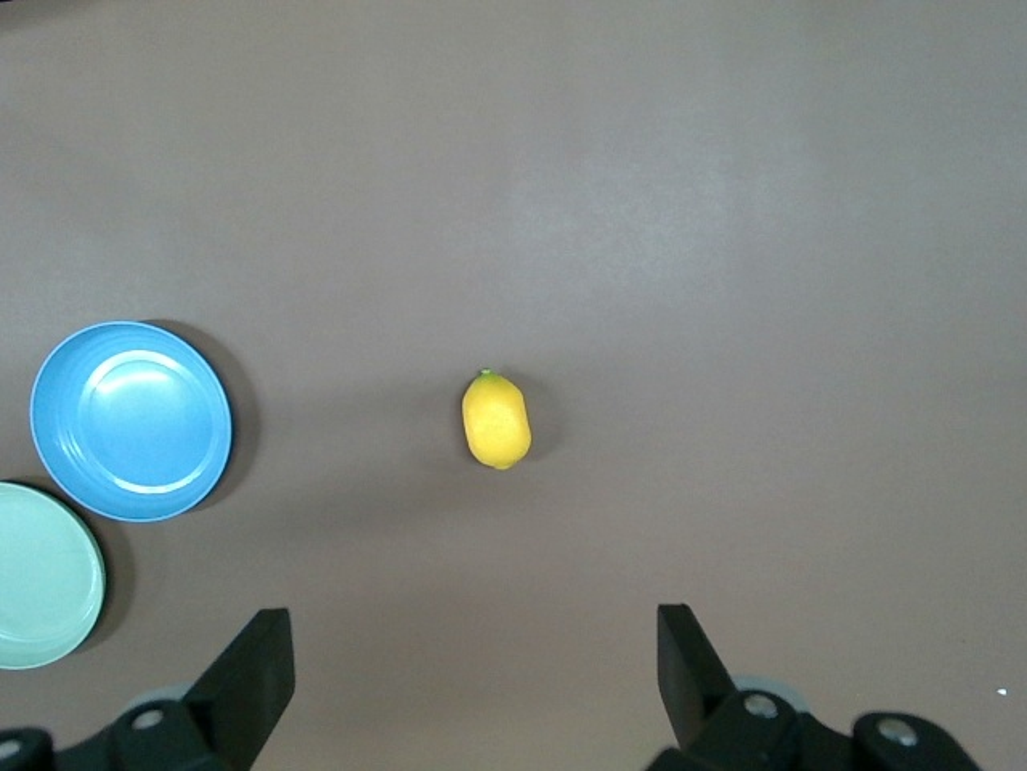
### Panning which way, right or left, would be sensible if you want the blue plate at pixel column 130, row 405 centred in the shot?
left

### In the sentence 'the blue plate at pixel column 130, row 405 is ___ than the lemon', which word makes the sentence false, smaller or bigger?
smaller

